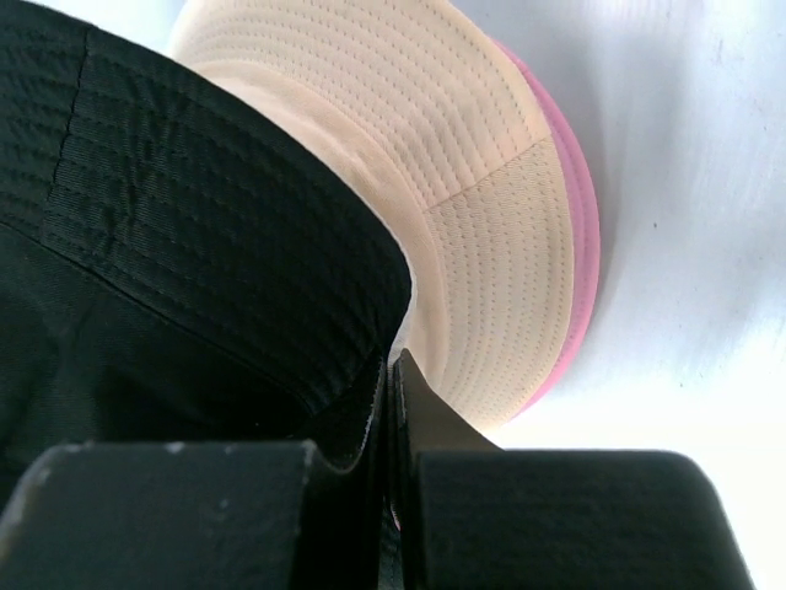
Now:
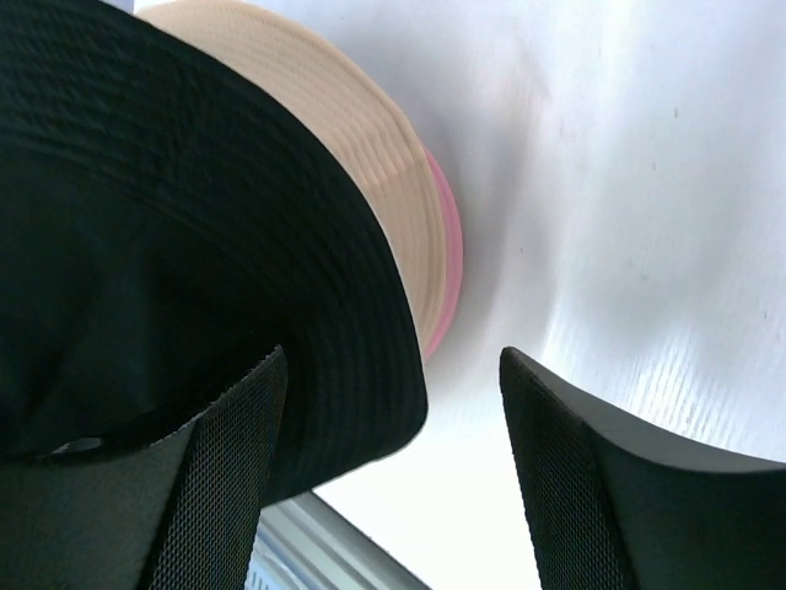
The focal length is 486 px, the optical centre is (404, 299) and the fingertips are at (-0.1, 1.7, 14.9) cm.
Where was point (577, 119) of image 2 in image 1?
[745, 33]
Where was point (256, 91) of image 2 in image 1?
[234, 104]
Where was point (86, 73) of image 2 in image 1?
[29, 104]
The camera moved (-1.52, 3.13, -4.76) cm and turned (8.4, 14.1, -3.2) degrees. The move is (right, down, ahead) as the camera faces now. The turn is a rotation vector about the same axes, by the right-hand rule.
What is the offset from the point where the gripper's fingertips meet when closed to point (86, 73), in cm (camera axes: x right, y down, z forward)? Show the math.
Match in image 1: (29, 104)
Lens distortion: small
With the camera's turn undone = (29, 104) rotated by (-8.4, -14.1, 3.2) degrees = (-165, 116)
Disparity in x = -165 - 86 = -251 px
Pixels from centre = -165 - 404 = -569 px
Depth = (focal length * move right - pixels from centre * move ahead) / disparity = (486 * (-1.52) - (-569) * (-4.76)) / (-251) = (-738.72 - 2708.44) / (-251) = -3447.16 / (-251) = 13.7 cm
Right of the camera: about -9.1 cm
Down from the camera: about -6.5 cm
From the fingertips = (right, down, depth) - fingertips = (-9.1, -6.5, 13.7) - (-0.1, 1.7, 14.9) = (-9.0, -8.2, -1.2) cm
Would the fingertips close on that exact spot? no
